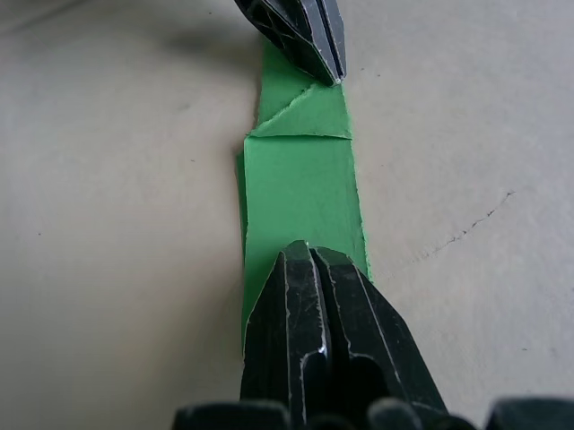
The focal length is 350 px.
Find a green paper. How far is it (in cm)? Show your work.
Location: (298, 192)
Opposite edges: (239, 191), (356, 188)
Size in pixels = sqrt((356 - 239)^2 + (191 - 188)^2) = 117 px
Real size: about 3.9 cm
Distance from the camera = focal length * real size / size in pixels = 350 * 3.9 / 117 = 11.7 cm
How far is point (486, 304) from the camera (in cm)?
9.8
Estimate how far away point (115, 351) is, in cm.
9.9
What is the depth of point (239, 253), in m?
0.110
